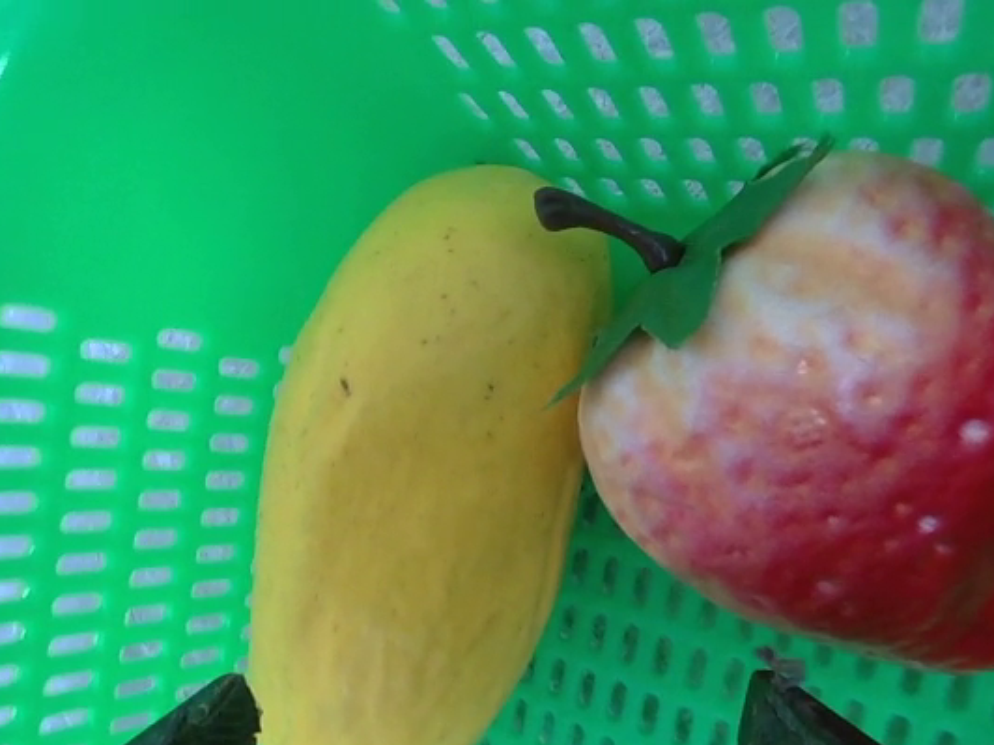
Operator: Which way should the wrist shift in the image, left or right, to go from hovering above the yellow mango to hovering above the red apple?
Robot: right
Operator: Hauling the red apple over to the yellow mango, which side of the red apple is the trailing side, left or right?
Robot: right
